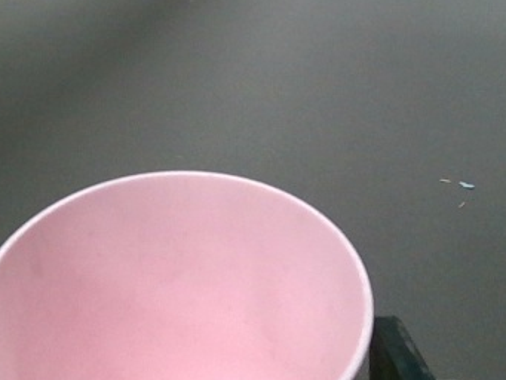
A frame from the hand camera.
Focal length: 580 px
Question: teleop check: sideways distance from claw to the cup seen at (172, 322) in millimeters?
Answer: left 8 millimeters

